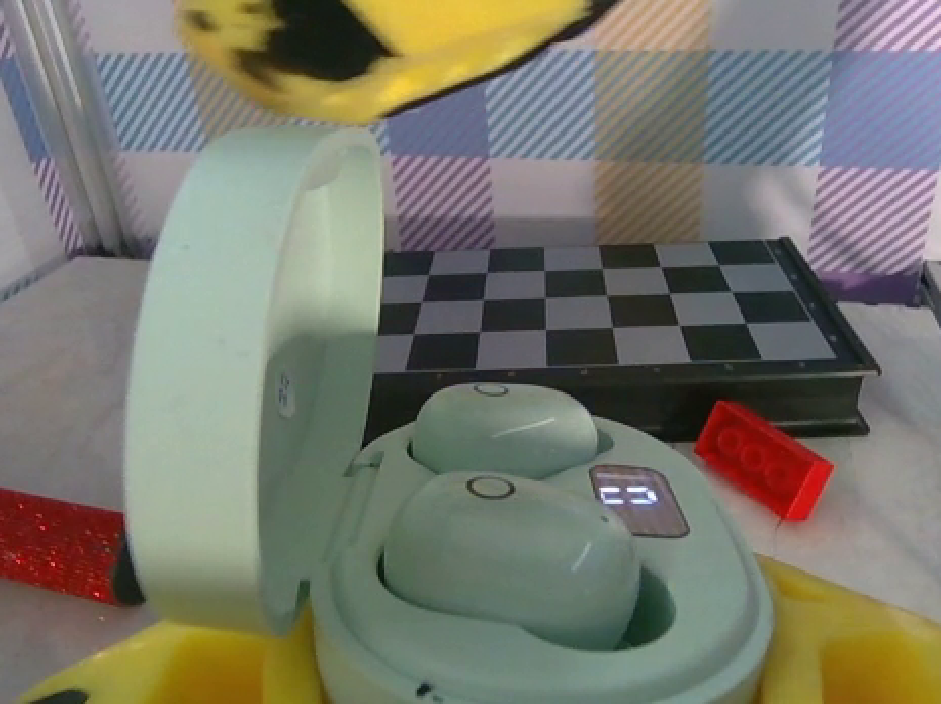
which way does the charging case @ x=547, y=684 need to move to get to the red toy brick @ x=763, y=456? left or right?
right
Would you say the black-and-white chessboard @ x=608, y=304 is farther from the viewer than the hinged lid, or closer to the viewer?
farther
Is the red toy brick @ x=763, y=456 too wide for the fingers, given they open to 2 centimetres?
yes
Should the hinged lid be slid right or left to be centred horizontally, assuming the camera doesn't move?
right
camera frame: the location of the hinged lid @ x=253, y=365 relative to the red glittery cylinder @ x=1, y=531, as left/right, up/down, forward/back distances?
right: 22.2 centimetres, up: 9.7 centimetres, back: 30.3 centimetres
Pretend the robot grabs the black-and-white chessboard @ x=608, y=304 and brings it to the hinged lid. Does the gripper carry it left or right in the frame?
left
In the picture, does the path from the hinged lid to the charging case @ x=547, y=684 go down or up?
down
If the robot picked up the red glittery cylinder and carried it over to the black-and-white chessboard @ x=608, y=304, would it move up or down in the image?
up
